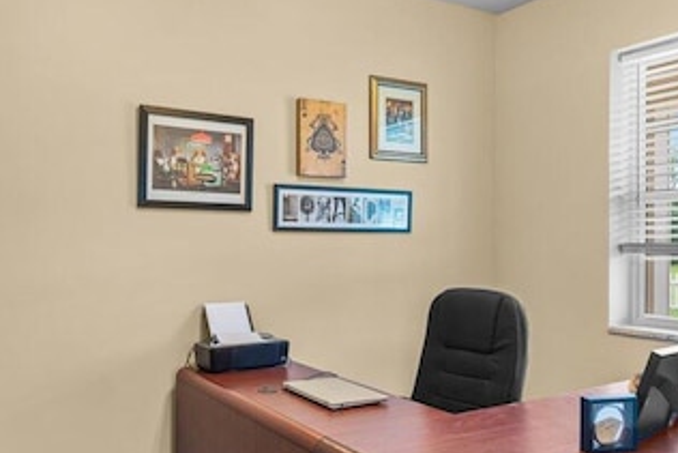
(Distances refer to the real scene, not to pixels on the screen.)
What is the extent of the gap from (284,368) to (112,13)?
1639 millimetres

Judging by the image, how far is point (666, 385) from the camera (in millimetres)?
1714

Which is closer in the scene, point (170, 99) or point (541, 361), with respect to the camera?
point (170, 99)

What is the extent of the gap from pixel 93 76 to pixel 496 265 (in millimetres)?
2482

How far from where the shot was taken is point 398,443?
1593mm

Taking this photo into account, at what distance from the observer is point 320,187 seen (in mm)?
3131

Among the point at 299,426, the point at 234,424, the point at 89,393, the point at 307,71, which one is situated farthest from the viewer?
the point at 307,71

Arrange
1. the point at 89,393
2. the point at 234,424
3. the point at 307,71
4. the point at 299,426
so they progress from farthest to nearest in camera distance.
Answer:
the point at 307,71 > the point at 89,393 > the point at 234,424 > the point at 299,426

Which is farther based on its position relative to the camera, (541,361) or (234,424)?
(541,361)

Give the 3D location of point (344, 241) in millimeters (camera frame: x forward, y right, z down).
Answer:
(3223, 19, 80)

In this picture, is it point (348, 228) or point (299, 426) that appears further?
point (348, 228)

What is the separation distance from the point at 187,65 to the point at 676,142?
233cm

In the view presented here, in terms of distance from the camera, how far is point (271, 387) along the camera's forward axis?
89.1 inches

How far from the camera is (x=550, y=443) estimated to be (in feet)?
5.36

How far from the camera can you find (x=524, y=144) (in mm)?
3695

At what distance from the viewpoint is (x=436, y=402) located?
248 centimetres

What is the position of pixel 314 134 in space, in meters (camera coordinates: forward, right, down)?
(3.10, -0.13, -0.45)

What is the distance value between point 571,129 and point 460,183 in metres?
0.65

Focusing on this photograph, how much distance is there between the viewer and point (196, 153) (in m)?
2.76

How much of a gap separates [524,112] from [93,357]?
265 cm

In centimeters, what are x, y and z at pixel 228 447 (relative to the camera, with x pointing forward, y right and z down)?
(214, -38, 76)

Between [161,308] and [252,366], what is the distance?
465 mm

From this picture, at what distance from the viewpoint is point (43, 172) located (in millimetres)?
2428
